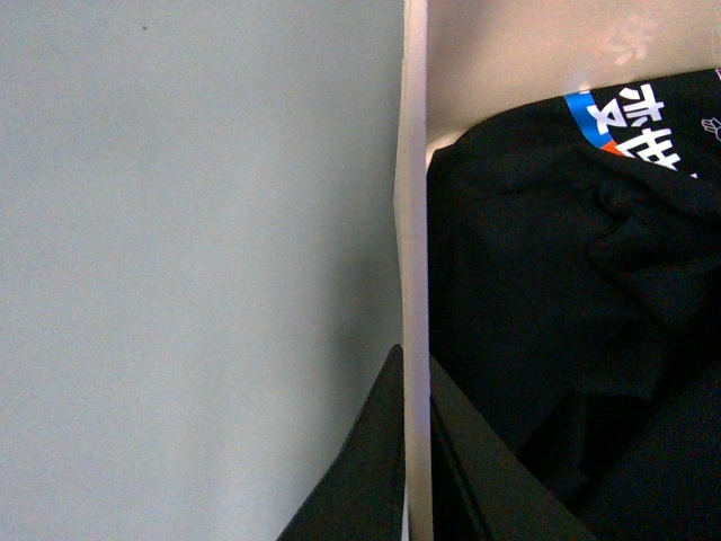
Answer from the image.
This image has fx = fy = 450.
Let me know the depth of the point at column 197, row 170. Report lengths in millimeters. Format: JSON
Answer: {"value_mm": 323}
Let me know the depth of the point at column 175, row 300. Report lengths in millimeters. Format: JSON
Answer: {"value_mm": 313}
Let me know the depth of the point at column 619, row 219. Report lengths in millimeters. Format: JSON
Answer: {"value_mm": 248}
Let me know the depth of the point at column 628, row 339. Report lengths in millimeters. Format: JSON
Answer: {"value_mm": 241}
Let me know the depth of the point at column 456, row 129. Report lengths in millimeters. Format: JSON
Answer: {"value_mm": 262}
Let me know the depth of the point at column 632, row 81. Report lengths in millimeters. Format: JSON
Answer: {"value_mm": 253}
